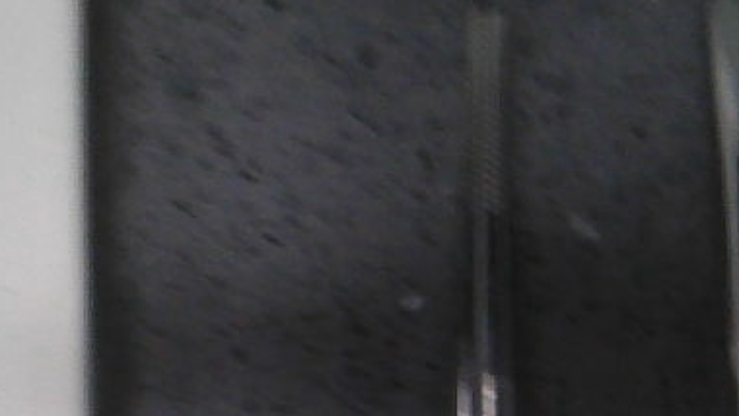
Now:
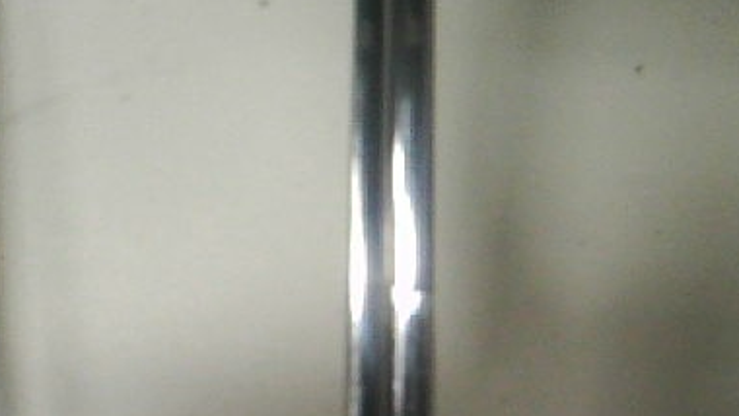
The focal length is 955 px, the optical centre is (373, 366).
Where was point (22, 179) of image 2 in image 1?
out of view
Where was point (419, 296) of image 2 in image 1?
out of view
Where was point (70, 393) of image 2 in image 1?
out of view
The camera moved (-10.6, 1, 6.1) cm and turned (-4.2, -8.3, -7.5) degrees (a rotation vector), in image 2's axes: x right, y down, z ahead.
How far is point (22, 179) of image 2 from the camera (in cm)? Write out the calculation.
Match in image 1: out of view, so can't triangulate
Estimated depth ≈ 15.0 cm
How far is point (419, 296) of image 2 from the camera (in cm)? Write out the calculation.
Match in image 1: out of view, so can't triangulate
Estimated depth ≈ 11.6 cm
